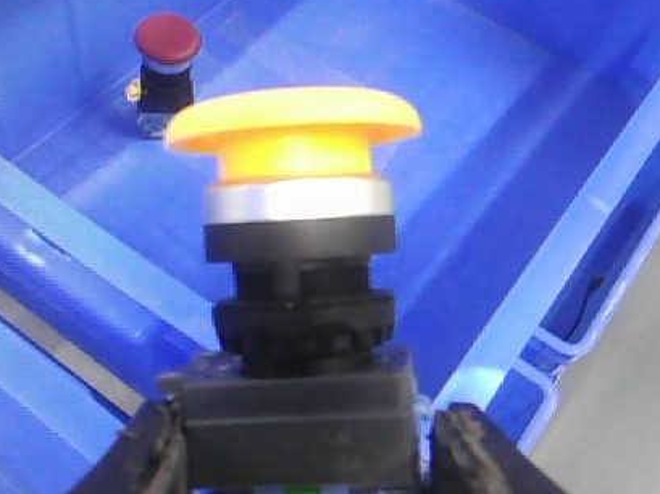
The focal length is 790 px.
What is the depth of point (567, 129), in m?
0.566
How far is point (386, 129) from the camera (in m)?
0.114
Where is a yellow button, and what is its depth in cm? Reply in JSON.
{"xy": [291, 131], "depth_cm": 10.9}
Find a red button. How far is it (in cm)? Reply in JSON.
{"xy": [168, 39], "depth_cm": 45.7}
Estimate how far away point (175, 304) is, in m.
0.272
